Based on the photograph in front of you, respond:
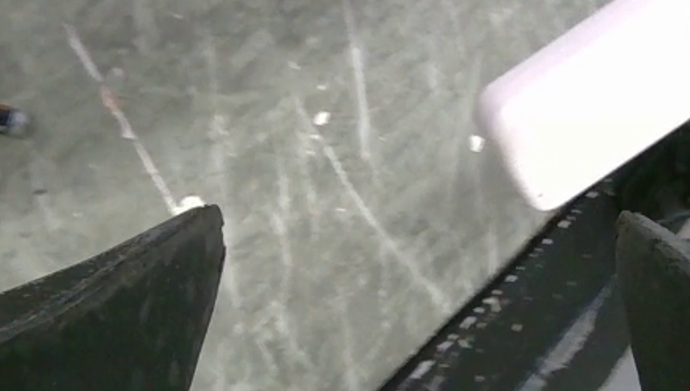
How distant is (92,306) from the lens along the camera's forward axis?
0.335ft

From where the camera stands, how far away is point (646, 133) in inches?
7.39

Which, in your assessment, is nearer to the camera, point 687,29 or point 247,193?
point 687,29

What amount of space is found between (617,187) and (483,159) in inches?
5.33

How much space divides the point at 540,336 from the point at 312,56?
226 millimetres

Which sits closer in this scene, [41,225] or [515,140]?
[515,140]

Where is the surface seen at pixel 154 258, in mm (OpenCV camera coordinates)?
(-31, 10, 122)

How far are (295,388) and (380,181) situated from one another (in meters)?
0.109

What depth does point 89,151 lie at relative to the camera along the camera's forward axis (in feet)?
0.932

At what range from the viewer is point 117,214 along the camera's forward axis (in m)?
0.290

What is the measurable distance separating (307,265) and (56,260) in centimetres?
10.9

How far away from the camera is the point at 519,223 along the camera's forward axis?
419 millimetres

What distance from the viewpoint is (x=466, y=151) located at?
39.5 centimetres

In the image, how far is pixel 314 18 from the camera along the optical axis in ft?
1.120

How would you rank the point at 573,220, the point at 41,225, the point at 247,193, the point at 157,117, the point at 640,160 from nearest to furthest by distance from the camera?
1. the point at 41,225
2. the point at 157,117
3. the point at 247,193
4. the point at 573,220
5. the point at 640,160

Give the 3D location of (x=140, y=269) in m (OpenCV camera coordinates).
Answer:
(-0.032, 0.012, 0.116)

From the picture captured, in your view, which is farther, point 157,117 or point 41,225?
point 157,117

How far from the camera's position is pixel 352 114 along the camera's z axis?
0.353 metres

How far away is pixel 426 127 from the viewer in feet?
1.245

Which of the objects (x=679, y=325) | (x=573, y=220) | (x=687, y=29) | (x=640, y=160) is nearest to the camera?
(x=679, y=325)

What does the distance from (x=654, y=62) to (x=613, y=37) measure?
1.6cm

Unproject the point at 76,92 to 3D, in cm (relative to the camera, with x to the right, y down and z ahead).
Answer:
(-10.3, -4.1, 28.2)

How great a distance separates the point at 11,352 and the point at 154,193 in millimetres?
218
